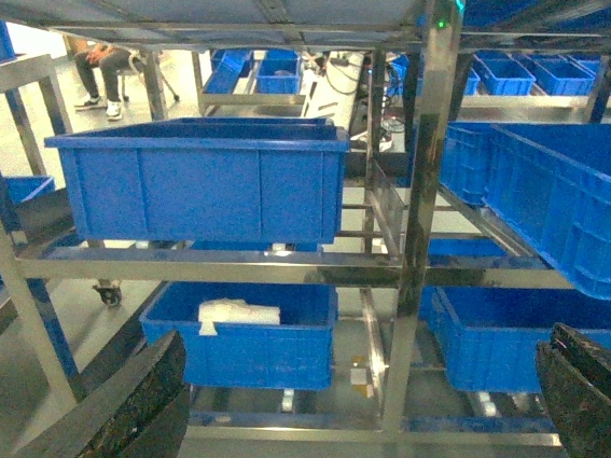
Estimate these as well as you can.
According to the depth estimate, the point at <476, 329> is 36.0 inches from the camera.
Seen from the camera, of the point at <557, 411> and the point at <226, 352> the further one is the point at <226, 352>.
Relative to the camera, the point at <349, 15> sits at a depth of 26.1 inches.
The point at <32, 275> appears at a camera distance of 29.3 inches.
